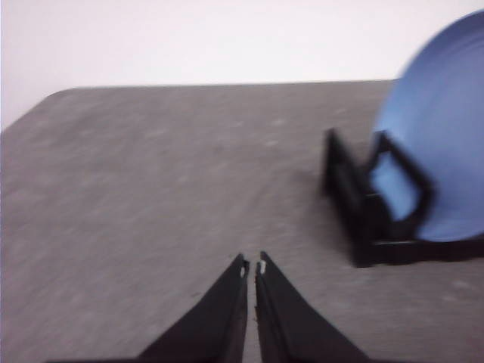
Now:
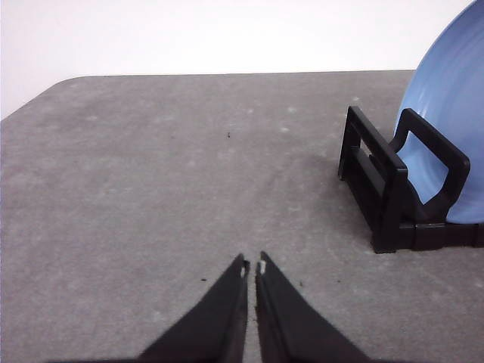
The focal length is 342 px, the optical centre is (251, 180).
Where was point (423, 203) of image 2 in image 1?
[399, 220]
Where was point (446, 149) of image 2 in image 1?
[417, 172]
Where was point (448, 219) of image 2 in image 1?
[419, 237]
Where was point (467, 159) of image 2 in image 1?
[435, 183]
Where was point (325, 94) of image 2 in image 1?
[311, 106]
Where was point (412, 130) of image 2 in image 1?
[389, 150]
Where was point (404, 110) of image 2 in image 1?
[377, 133]
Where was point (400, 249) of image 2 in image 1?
[377, 263]
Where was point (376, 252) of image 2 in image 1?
[355, 266]
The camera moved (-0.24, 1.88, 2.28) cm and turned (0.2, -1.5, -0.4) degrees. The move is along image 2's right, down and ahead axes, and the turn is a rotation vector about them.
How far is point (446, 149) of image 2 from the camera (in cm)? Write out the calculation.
In image 1: (417, 172)
Lens distortion: small
Corrected for the turn = (417, 172) rotated by (-0.2, 1.5, 0.4) degrees = (428, 174)
Shift in y = 174 - 149 = 25 px
Pixels from centre = 174 - 180 = -6 px
Depth = (focal length * move down - pixels from centre * move ahead) / shift = (342 * 1.88 - (-6) * 2.28) / 25 = (642.96 - (-13.68)) / 25 = 656.64 / 25 = 26.3 cm
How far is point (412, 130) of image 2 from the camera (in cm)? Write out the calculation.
In image 1: (389, 150)
Lens distortion: small
Corrected for the turn = (389, 150) rotated by (-0.2, 1.5, 0.4) degrees = (400, 152)
Shift in y = 152 - 130 = 22 px
Pixels from centre = 152 - 180 = -28 px
Depth = (focal length * move down - pixels from centre * move ahead) / shift = (342 * 1.88 - (-28) * 2.28) / 22 = (642.96 - (-63.84)) / 22 = 706.8 / 22 = 32.1 cm
